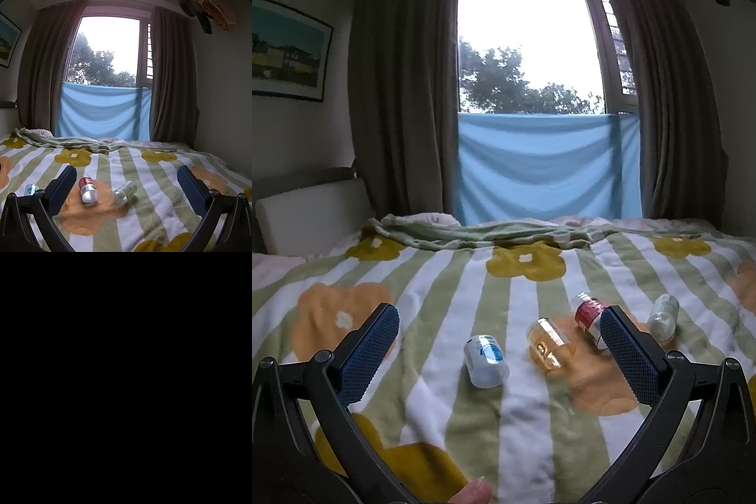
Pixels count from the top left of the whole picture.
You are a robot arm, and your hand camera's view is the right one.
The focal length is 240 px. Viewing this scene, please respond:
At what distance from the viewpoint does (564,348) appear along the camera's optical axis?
35.6cm

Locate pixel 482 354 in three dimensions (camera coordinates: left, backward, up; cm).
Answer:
(3.1, -32.6, -15.0)

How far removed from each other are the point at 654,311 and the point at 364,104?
1.476 metres

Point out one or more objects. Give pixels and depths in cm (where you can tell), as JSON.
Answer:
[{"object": "flowered blanket", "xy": [516, 419], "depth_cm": 26.7}, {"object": "red cup", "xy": [588, 314], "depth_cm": 41.5}, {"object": "amber cup", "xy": [549, 343], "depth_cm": 36.5}, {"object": "white headboard cushion", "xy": [311, 213], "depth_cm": 72.3}, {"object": "blue-and-white cup", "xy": [486, 360], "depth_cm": 31.6}, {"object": "clear cup", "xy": [663, 318]}]

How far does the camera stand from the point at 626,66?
0.944 m

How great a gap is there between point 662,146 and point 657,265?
2.478 feet

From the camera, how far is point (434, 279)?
0.622 metres

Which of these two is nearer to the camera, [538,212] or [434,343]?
[434,343]

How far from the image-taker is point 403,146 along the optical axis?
0.992 m

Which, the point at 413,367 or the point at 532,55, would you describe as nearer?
the point at 413,367

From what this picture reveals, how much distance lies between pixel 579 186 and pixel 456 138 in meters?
0.698

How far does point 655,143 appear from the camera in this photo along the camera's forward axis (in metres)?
0.962

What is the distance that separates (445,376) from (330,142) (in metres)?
1.307

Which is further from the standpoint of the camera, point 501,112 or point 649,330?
point 501,112

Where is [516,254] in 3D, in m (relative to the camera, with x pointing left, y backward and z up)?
(-0.041, -0.771, -0.007)

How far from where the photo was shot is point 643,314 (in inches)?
17.58

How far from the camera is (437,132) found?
100.8 cm

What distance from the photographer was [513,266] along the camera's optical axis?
698 mm
